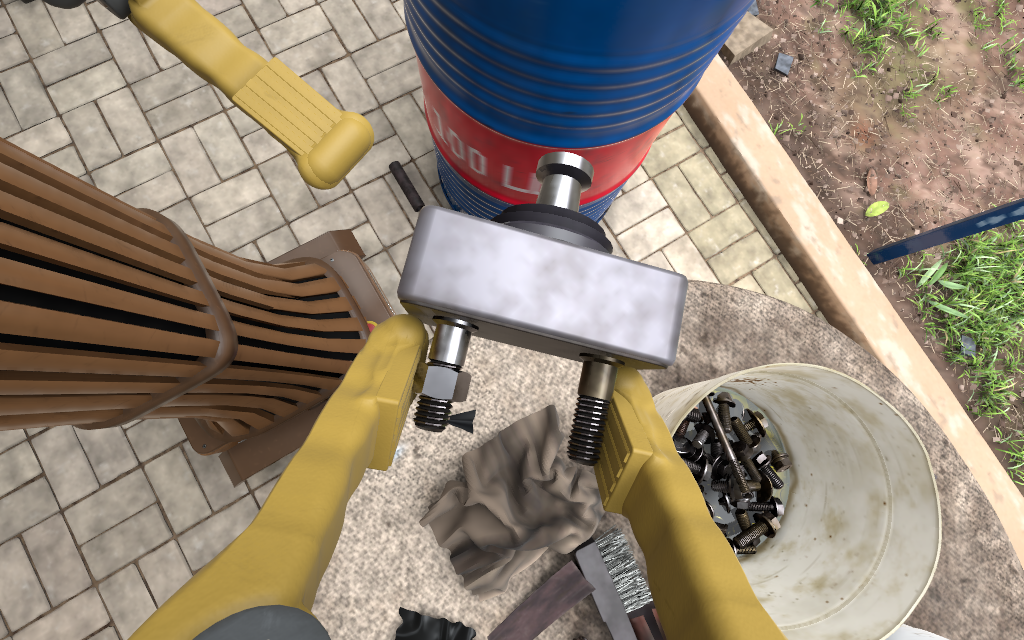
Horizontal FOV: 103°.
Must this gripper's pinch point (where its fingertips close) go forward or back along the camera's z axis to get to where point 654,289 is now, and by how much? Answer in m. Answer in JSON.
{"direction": "back", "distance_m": 0.022}

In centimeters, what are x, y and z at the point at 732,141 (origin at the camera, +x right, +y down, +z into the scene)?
(68.5, -55.4, 127.5)

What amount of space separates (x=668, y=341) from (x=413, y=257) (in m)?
0.071

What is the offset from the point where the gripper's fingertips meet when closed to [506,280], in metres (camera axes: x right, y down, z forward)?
(0.000, -0.030, -0.028)

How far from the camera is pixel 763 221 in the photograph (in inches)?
51.90

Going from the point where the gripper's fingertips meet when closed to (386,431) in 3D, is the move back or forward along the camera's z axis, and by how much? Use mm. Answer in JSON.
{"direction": "back", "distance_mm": 38}

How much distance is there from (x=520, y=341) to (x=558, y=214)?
4.1 centimetres

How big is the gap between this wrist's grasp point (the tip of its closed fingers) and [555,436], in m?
0.171

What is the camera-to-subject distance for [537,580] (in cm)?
29.2

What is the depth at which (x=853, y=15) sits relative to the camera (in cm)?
144.2

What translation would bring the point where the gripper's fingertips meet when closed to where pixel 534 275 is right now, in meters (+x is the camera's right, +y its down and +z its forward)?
(0.007, -0.032, -0.027)

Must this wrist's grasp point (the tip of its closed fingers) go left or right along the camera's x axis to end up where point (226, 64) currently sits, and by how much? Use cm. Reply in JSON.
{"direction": "left", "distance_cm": 9.9}

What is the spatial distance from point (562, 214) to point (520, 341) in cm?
4.1

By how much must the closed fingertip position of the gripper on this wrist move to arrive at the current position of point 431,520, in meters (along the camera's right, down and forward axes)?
(-0.054, 0.117, 0.146)

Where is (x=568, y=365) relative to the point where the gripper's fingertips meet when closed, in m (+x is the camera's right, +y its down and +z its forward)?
(0.045, 0.015, 0.183)

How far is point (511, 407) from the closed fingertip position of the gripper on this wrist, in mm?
182

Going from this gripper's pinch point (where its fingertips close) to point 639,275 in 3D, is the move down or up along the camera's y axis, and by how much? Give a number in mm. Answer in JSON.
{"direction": "up", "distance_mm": 32}

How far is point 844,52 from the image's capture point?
1416 millimetres

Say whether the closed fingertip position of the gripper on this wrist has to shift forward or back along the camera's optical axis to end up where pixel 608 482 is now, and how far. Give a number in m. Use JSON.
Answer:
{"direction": "back", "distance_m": 0.027}

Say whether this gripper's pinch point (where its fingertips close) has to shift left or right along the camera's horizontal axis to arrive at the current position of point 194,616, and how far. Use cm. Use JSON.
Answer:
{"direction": "left", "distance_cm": 3.7}
